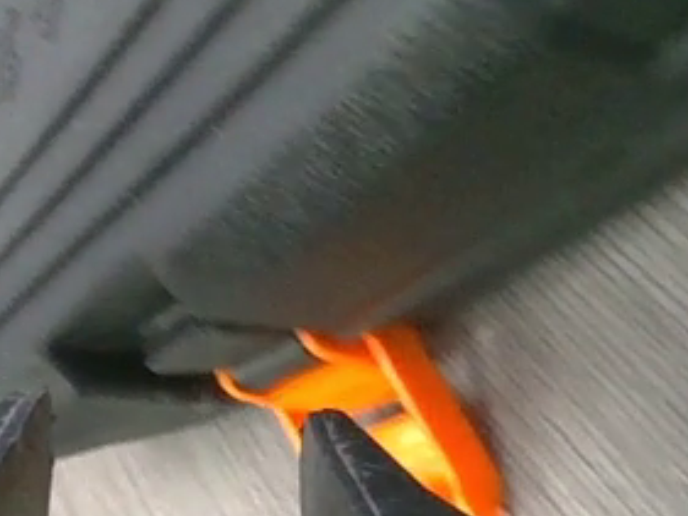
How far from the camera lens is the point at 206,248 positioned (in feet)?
0.49

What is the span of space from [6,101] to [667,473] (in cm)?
13.8

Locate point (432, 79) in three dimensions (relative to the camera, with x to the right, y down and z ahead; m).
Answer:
(0.009, -0.019, 0.118)

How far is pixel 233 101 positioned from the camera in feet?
0.47

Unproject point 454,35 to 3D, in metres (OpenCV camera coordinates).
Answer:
(0.011, -0.023, 0.114)

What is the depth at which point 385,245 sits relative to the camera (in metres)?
0.14

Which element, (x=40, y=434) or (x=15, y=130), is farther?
(x=15, y=130)

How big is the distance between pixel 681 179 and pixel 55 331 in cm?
10.6

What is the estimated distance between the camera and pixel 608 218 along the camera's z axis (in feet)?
0.53

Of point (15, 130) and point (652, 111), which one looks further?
point (15, 130)

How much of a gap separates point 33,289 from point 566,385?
3.82 inches

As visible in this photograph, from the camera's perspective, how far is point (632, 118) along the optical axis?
0.420 ft

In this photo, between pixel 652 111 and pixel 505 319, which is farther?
pixel 505 319

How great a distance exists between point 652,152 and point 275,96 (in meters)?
0.05

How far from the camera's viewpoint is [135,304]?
0.17 m

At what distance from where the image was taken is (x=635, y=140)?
5.20 inches

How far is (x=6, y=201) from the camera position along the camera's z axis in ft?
0.68

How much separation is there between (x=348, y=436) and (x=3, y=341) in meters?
0.10

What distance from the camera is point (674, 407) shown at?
0.549 ft

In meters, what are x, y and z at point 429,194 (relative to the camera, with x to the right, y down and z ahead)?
(0.010, -0.008, 0.134)
